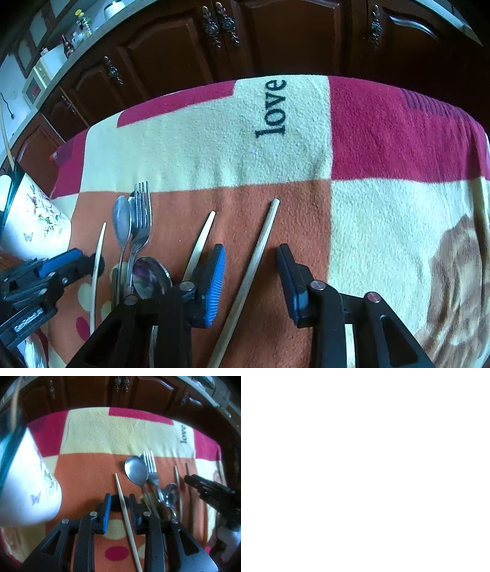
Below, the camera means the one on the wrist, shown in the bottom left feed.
farther object (the surface at [51, 527] | the surface at [143, 437])	surface at [143, 437]
the ungripped chopstick located at [125, 511] depth (from camera) (metres)	0.129
the surface at [59, 425] vs the surface at [128, 528] farther	surface at [59, 425]
the surface at [124, 520] depth from viewpoint (metres)	0.126
foreground pick, the surface at [188, 496] vs the surface at [100, 552]	surface at [100, 552]
direct distance the ungripped chopstick located at [125, 511]–the surface at [124, 520] (metres)	0.014
distance between the surface at [100, 552] and the surface at [188, 496] (metres)	0.194
the surface at [59, 425]–the surface at [51, 527] distance (metres)	0.200
